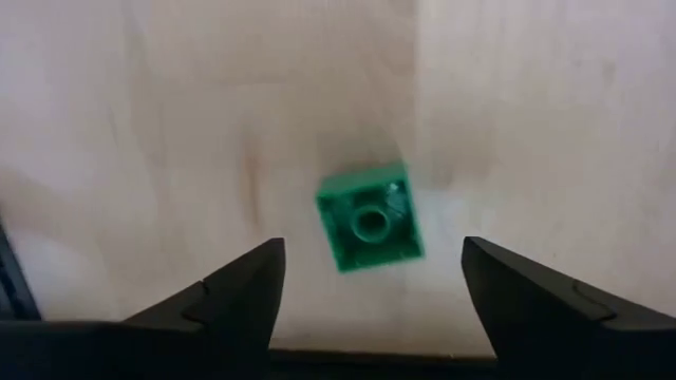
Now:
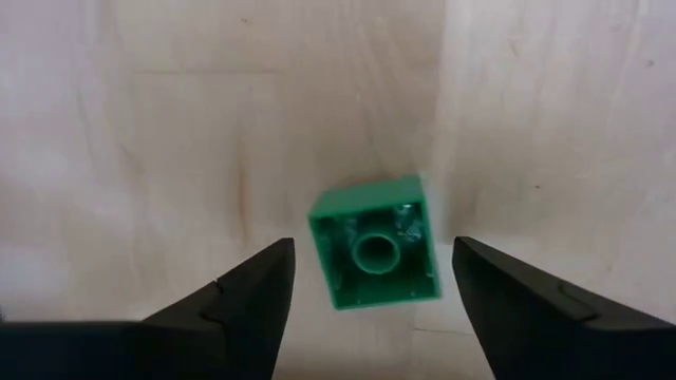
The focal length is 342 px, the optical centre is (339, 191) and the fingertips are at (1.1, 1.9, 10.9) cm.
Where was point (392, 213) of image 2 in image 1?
[381, 192]
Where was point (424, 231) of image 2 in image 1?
[408, 204]
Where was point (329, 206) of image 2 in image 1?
[329, 189]
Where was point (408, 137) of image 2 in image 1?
[392, 128]
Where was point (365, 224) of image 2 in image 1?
[361, 201]
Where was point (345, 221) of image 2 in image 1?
[344, 199]
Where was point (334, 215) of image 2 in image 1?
[334, 196]
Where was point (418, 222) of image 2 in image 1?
[404, 197]
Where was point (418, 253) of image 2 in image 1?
[405, 222]
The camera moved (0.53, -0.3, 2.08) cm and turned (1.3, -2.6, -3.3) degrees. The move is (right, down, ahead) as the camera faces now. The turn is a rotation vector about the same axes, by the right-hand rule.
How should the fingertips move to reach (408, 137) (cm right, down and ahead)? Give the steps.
Same point in image 1: (392, 128)
Lens distortion: small
Corrected for the turn = (392, 128) rotated by (-1.3, 2.6, 3.3) degrees = (411, 139)
Shift in x = 411 - 408 = 3 px, too small to triangulate
Depth ≈ 9.8 cm
Right of the camera = (x - centre x) * depth / focal length = (408 - 339) * 9.8 / 342 = 2.0 cm
Down from the camera = (y - centre y) * depth / focal length = (137 - 191) * 9.8 / 342 = -1.5 cm
Offset = (right, down, depth) - fingertips = (2.0, -1.5, 9.8) - (1.1, 1.9, 10.9) = (0.9, -3.4, -1.1) cm
Is that point where the fingertips would close? no
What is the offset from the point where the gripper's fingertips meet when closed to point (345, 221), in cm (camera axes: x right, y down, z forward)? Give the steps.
Same point in image 1: (344, 199)
Lens distortion: small
Corrected for the turn = (344, 199) rotated by (-1.3, 2.6, 3.3) degrees = (359, 208)
Shift in x = 359 - 345 = 14 px
Pixels from centre = 359 - 339 = 20 px
Depth = (focal length * move right - pixels from centre * move ahead) / shift = (342 * 0.53 - 20 * 2.08) / 14 = (181.26 - 41.6) / 14 = 139.66 / 14 = 10.0 cm
Right of the camera = (x - centre x) * depth / focal length = (345 - 339) * 10.0 / 342 = 0.2 cm
Down from the camera = (y - centre y) * depth / focal length = (221 - 191) * 10.0 / 342 = 0.9 cm
Offset = (right, down, depth) - fingertips = (0.2, 0.9, 10.0) - (1.1, 1.9, 10.9) = (-0.9, -1.0, -0.9) cm
Is that point where the fingertips would close? maybe
